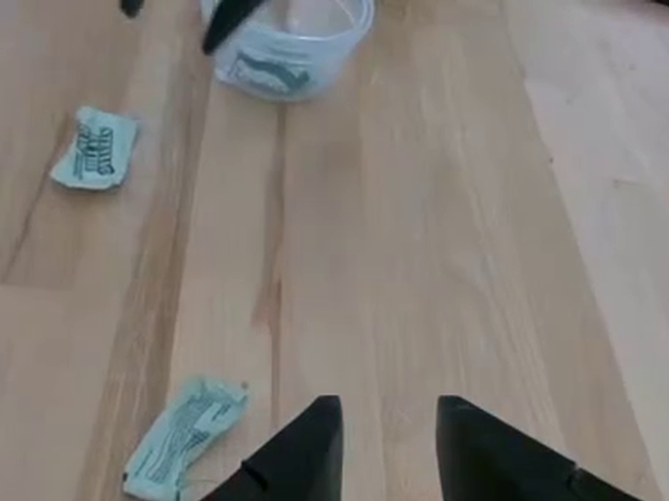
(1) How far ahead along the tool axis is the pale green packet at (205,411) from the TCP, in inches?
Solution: 4.1in
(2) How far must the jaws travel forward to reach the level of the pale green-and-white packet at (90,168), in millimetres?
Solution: 199mm
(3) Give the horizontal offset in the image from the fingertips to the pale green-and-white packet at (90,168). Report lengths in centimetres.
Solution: left: 13.2cm
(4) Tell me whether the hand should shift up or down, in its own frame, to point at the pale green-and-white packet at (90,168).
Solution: up
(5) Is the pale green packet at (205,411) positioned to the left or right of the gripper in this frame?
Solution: left
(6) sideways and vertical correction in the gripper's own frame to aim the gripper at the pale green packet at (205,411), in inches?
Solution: left: 2.4in, then down: 2.2in
